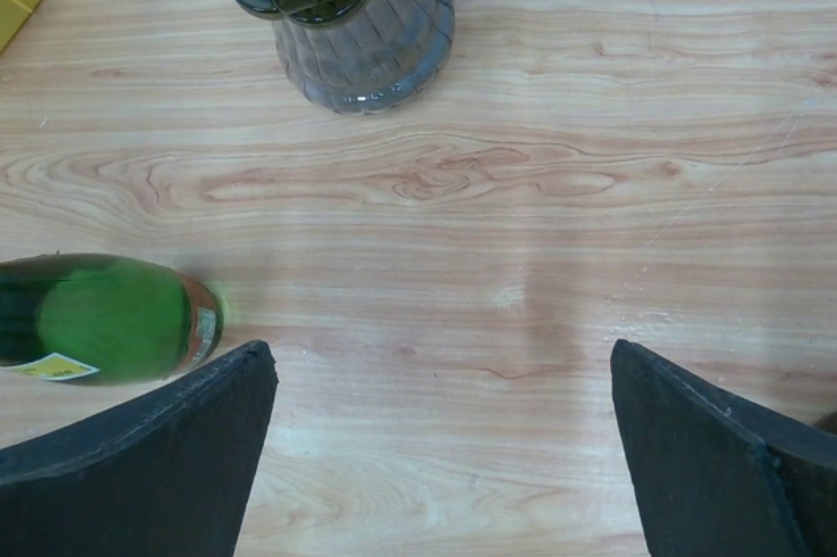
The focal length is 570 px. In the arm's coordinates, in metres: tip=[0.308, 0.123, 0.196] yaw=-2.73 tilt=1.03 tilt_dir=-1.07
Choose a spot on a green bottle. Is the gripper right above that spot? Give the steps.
Green bottle: at (74, 318)
Going straight down, the gripper lands at: (483, 362)
Error right in the picture ≈ -0.167 m
Error up in the picture ≈ 0.018 m
Picture right, in the arm's axes = (cos(yaw), sin(yaw)) = (cos(-2.73), sin(-2.73)) = (-0.916, -0.400)
Picture up, in the arm's axes = (-sin(yaw), cos(yaw)) = (0.400, -0.916)
Move = error right * picture right + error up * picture up = -0.167 * (-0.916, -0.400) + 0.018 * (0.400, -0.916) = (0.160, 0.050) m
Target = tip + move = (0.308, 0.123) + (0.160, 0.050) = (0.468, 0.173) m
Length of the move = sqrt(0.160^2 + 0.050^2) = 0.168 m
Lined up (within 0.02 m)? 0.168 >= 0.02, so no
